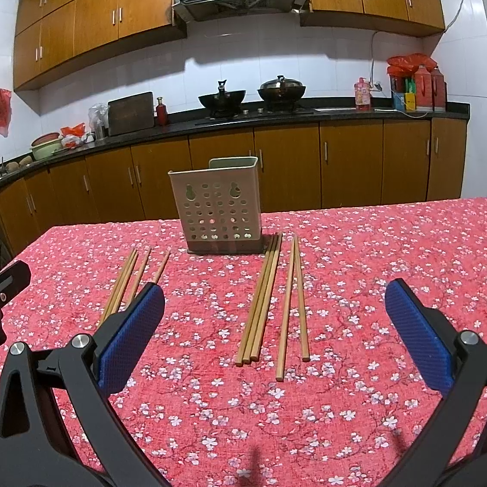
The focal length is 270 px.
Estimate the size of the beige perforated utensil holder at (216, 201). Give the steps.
Actual size ≈ 15.4 cm
Edge pixels: (212, 159), (218, 253)
Size in pixels = √((218 - 212)² + (253 - 159)²) = 94 px
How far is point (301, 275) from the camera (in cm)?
35.5
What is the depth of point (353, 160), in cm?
155.3
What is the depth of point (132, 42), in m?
1.443
